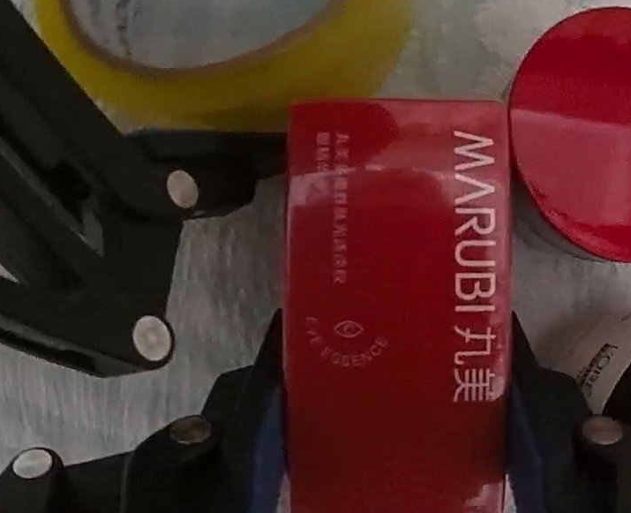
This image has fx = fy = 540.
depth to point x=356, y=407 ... 91 mm
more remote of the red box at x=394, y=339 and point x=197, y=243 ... point x=197, y=243
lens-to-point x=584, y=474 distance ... 66 mm
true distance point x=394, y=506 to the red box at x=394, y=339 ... 31 mm
